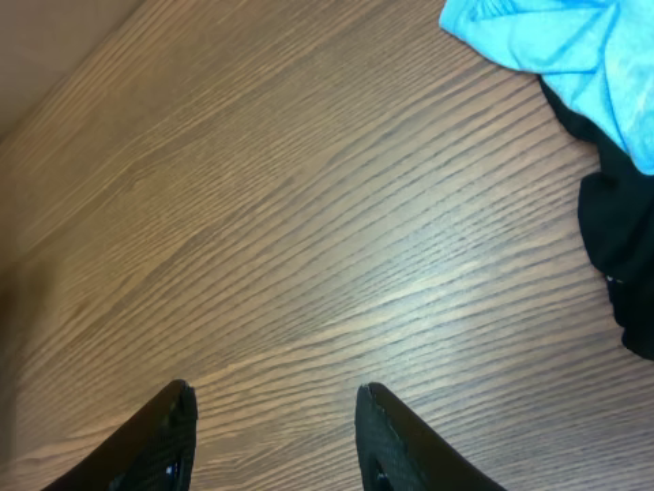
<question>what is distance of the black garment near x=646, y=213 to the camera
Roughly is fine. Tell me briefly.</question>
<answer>Depth: 23 centimeters.</answer>
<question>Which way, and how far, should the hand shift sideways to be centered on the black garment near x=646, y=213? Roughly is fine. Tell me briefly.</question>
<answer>Should be 20 centimeters to the right.</answer>
